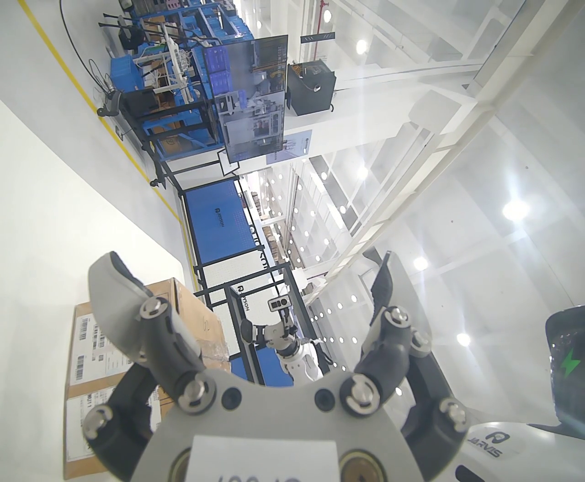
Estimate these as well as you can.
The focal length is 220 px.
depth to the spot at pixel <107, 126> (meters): 1.99
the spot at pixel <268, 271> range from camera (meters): 1.15
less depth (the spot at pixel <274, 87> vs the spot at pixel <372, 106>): spot at pixel <274, 87>
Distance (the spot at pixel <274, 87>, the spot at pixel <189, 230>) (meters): 2.51
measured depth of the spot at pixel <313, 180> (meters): 7.63
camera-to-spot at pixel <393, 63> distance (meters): 5.91
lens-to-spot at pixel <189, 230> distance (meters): 3.73
